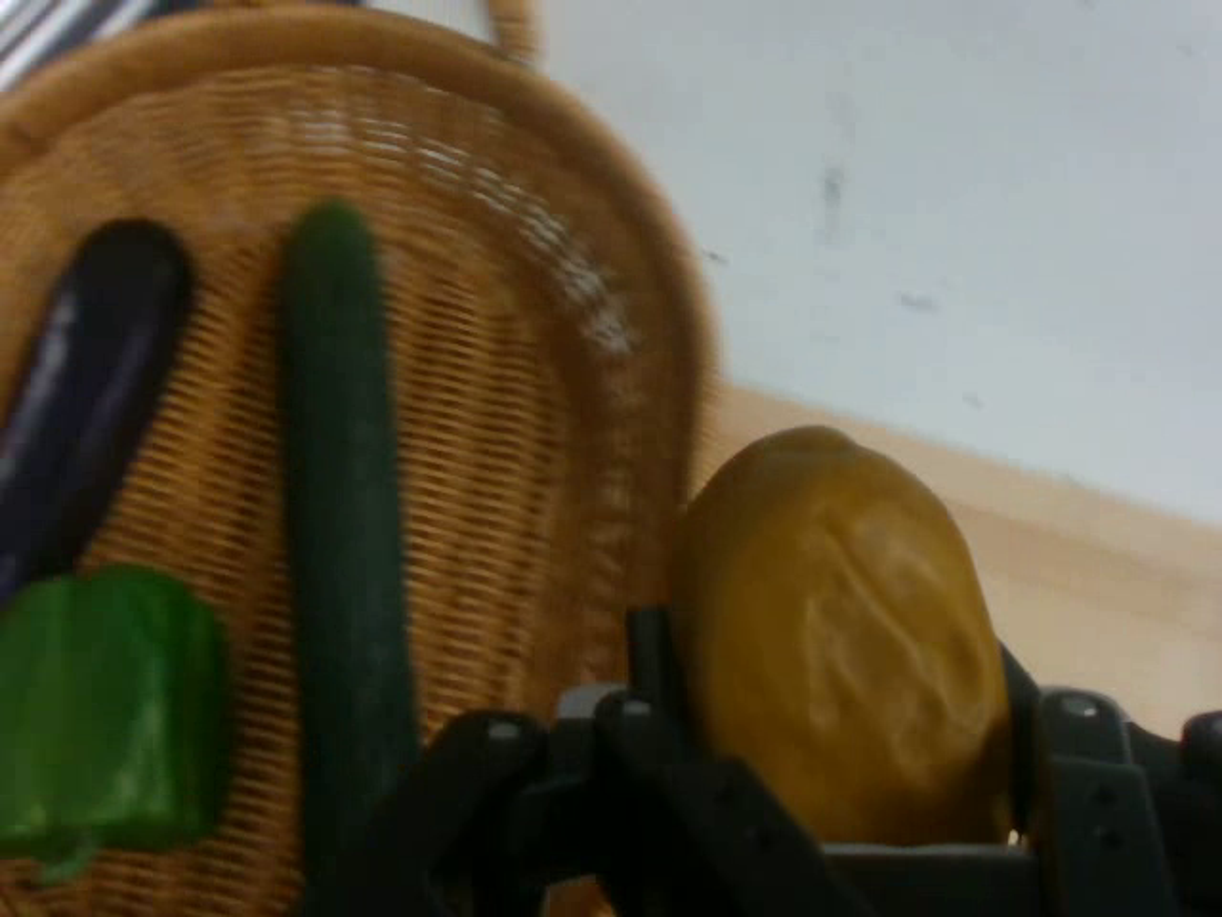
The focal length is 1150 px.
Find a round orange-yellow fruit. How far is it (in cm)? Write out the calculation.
Pixel: (841, 633)
Opposite edges: (687, 667), (990, 620)
Span in pixels = √((990 − 687)² + (667 − 620)²) = 307 px
Actual span ≈ 4.0 cm
Depth = focal length × actual span ÷ span in pixels = 1150 × 4.0 ÷ 307 = 15.0 cm
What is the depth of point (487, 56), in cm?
40.4
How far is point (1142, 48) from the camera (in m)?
0.510
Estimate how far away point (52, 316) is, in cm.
38.6
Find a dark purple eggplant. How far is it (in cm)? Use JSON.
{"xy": [86, 392], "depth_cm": 38.1}
